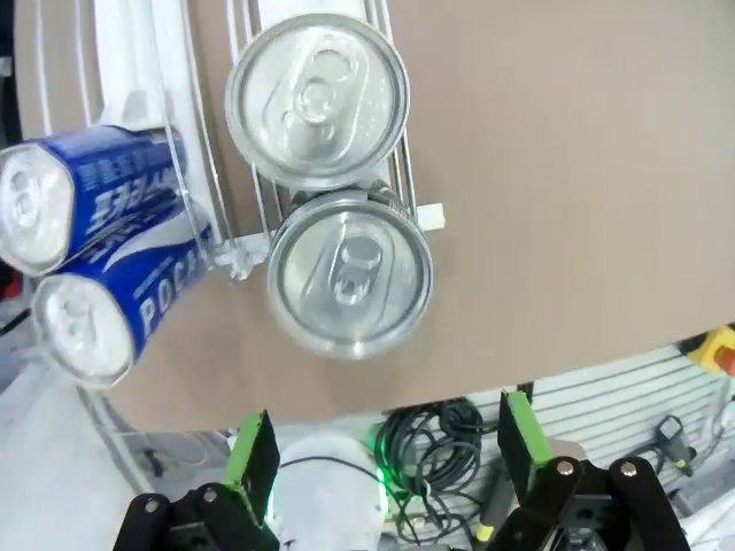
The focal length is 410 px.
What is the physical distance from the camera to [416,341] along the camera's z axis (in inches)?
12.43

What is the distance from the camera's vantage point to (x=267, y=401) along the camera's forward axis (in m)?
0.325

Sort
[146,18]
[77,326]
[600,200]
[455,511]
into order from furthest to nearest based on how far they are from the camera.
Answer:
[455,511]
[600,200]
[146,18]
[77,326]

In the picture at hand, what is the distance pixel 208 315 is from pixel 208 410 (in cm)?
9.2

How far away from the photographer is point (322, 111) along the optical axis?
0.111 m

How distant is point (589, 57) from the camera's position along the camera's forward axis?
240 millimetres

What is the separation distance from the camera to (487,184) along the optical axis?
27.3cm

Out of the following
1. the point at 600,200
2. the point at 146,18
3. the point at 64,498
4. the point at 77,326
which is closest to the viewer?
the point at 77,326

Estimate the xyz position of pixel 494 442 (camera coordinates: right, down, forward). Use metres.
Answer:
(0.168, 0.206, 0.547)

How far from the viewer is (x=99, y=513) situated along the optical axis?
48.80 inches

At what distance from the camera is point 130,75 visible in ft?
0.695

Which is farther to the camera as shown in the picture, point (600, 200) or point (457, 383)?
point (457, 383)

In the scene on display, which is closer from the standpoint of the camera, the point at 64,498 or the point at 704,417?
the point at 704,417

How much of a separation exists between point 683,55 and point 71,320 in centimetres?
45.0

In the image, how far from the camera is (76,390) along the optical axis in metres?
1.295

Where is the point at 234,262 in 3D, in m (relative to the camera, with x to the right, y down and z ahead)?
(-0.094, -0.023, 0.267)

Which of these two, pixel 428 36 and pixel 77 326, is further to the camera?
pixel 428 36

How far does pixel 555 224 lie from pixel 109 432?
69.44 inches

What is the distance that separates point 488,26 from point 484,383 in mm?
278

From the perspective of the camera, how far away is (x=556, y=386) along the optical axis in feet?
1.736

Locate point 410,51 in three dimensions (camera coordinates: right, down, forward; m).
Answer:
(0.022, -0.157, 0.233)

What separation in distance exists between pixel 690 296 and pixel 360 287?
1.233ft

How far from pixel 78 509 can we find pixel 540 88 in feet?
5.839
